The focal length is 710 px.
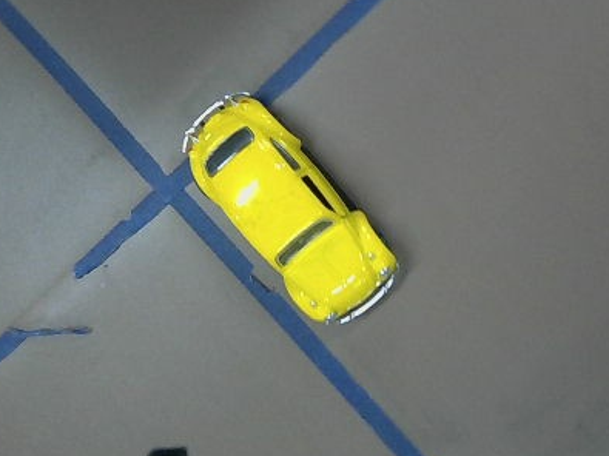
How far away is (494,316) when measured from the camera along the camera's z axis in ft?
1.06

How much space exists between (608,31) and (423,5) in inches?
3.21

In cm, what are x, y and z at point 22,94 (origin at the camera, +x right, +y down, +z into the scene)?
(-13.5, -6.4, 35.0)

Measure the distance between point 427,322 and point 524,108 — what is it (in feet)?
0.35

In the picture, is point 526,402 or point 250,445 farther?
point 250,445

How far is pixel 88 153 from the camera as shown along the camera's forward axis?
0.35 m

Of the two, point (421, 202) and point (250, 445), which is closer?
point (421, 202)

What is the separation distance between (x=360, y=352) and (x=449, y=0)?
6.53 inches

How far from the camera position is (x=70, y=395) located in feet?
1.19

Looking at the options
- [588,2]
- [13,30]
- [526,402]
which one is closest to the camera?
[588,2]

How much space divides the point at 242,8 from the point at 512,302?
183 millimetres

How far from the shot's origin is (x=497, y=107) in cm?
31.1

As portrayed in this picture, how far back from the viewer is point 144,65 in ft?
1.11

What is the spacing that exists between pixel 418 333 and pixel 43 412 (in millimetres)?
190

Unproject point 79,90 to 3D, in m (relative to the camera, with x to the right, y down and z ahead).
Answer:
(-0.107, -0.066, 0.345)

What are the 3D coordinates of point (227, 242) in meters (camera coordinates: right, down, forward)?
(-0.036, 0.007, 0.341)

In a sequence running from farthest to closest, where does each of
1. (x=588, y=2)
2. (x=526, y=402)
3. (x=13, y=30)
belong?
(x=13, y=30), (x=526, y=402), (x=588, y=2)

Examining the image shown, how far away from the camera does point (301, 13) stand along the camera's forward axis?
32.2 centimetres

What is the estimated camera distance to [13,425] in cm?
37.1

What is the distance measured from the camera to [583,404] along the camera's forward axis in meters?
0.32

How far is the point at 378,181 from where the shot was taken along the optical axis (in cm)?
32.5

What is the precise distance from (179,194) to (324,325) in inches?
3.63
